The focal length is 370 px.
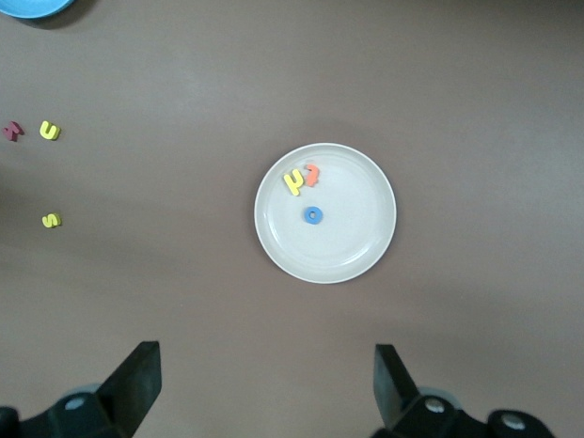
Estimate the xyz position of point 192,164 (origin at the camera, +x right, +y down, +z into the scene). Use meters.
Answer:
(-0.149, -0.081, 0.545)

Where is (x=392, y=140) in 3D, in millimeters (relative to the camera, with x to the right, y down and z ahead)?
(141, -111, 510)

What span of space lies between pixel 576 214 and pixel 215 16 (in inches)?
22.71

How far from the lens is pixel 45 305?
60.2 cm

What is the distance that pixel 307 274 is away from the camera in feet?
1.75

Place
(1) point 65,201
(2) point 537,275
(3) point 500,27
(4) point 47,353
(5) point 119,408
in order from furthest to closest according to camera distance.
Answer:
(4) point 47,353
(1) point 65,201
(2) point 537,275
(3) point 500,27
(5) point 119,408

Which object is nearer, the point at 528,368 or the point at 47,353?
the point at 528,368

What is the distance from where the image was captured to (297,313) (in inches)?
21.93

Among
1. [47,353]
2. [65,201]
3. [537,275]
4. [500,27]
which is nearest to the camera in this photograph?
[500,27]

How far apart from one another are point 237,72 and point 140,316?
408 mm

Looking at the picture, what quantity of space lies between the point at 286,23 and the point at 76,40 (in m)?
0.32

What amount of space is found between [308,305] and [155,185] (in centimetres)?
29.7

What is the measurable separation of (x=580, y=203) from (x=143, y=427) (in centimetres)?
75.9

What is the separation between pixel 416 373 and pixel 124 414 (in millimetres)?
523

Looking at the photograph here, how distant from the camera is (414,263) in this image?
20.81 inches

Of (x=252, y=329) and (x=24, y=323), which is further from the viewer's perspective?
(x=24, y=323)

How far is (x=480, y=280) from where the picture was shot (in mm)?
522

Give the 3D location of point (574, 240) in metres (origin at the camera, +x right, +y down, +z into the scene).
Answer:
(0.395, 0.030, 0.501)

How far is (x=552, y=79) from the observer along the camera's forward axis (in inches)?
18.84

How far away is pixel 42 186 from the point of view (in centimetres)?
57.5

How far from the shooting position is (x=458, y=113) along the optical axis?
0.50m

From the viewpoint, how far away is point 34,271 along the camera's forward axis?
1.954 feet

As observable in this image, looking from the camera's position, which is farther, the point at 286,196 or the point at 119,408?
the point at 286,196
